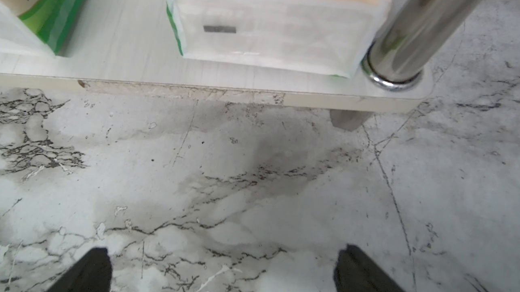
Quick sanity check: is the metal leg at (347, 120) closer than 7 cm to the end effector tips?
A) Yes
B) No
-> B
